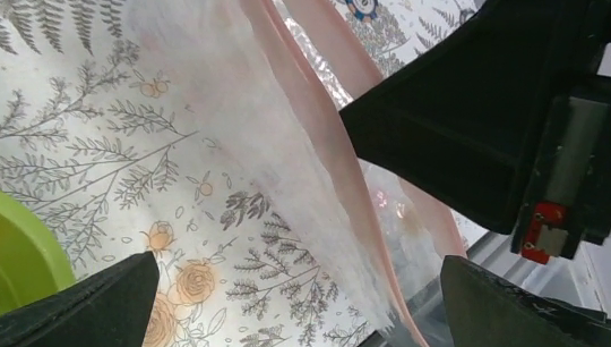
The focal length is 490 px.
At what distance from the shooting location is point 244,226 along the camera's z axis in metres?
0.353

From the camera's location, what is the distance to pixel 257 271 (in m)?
0.352

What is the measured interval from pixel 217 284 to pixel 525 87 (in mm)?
251

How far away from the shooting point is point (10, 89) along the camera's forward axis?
11.15 inches

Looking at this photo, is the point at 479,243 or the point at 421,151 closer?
the point at 421,151

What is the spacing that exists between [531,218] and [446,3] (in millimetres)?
468

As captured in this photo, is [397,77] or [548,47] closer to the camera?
[548,47]

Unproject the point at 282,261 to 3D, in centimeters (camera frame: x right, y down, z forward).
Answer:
(-1.8, 6.7, 36.6)

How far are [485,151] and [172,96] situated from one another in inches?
9.69

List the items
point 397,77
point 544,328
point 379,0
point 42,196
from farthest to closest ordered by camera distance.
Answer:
1. point 379,0
2. point 42,196
3. point 397,77
4. point 544,328

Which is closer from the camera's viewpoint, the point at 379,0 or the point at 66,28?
the point at 66,28

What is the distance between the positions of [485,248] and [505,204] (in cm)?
39.1

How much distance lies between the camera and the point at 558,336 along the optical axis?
0.082m

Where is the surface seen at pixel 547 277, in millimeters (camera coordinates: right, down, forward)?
(288, 124, 571)

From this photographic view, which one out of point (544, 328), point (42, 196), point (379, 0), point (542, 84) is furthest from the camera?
point (379, 0)

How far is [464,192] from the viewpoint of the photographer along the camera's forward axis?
0.161 m

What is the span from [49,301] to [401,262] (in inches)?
14.51

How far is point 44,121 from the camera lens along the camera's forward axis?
29.0 centimetres

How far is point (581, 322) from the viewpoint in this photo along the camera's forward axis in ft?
0.301

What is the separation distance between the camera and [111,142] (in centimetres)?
31.0

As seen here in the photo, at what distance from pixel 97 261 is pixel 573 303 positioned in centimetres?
56.3

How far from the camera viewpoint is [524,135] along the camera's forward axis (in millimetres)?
143

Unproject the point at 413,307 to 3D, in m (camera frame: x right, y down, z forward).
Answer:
(0.098, 0.122, 0.436)
